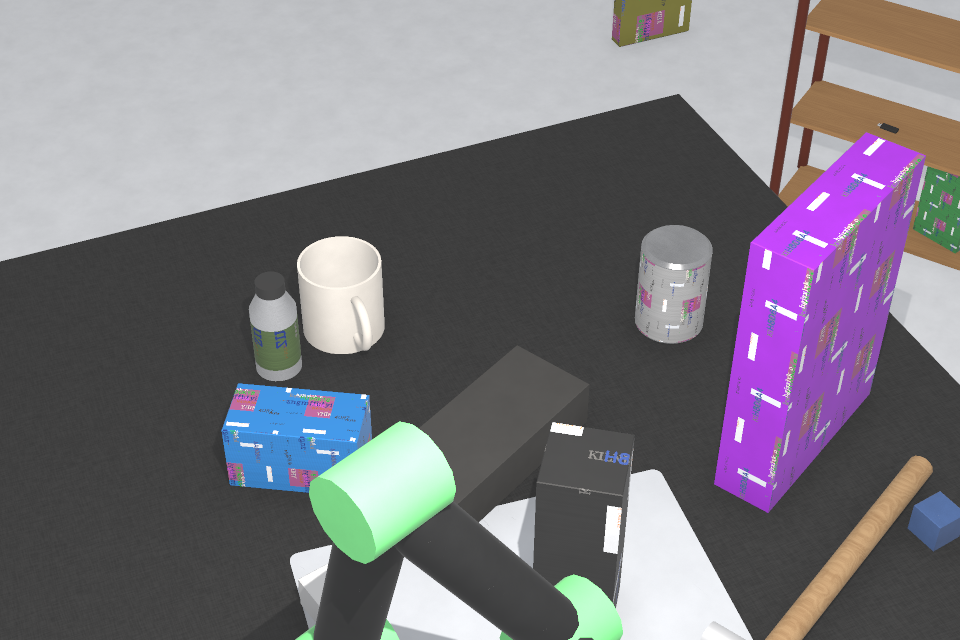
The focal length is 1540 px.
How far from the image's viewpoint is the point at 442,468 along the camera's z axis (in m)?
0.97

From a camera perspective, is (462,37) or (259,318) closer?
(259,318)

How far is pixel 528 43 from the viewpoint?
340.9 centimetres

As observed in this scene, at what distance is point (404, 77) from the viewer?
330.4 centimetres

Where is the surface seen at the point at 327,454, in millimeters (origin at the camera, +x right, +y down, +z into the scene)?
(-144, 127, 1447)

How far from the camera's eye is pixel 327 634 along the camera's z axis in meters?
1.09

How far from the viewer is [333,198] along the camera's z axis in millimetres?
1843

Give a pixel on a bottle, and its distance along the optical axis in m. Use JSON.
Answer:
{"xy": [274, 329], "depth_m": 1.557}

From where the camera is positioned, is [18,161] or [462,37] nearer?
[18,161]

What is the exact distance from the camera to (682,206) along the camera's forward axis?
1833 millimetres

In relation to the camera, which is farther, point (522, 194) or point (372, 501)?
point (522, 194)

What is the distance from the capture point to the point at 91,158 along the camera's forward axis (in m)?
3.08

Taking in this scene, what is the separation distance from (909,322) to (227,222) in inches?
54.82

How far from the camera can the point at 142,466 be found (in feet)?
4.96

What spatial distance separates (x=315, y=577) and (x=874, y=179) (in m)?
0.61

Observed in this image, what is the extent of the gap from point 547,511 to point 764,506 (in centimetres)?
30.9

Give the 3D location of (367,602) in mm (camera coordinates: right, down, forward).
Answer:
(-76, 191, 1042)

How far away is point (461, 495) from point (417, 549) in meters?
0.42
